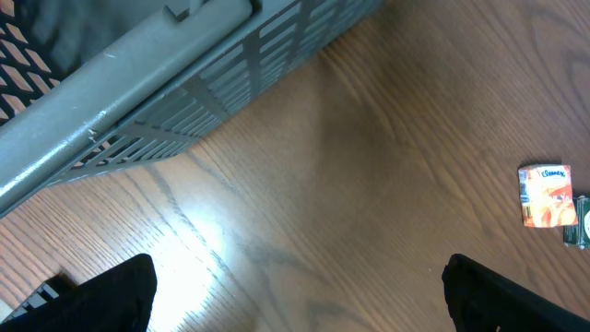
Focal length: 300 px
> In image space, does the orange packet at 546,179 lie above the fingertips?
Yes
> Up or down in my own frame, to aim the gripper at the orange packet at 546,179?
down
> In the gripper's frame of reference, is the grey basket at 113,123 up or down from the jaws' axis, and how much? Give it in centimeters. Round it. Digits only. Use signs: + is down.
-4
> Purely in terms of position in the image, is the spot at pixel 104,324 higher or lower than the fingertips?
Lower
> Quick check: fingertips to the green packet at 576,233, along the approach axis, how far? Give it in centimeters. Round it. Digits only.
23
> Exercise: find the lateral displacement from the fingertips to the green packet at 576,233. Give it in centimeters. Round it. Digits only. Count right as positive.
35
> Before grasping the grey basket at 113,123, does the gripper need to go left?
Yes
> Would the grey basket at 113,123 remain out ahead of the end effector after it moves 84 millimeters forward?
No
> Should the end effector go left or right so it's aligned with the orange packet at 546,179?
right
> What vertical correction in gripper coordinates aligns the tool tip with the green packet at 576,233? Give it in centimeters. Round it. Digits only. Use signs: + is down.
17
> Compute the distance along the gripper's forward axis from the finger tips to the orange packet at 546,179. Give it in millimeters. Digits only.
242
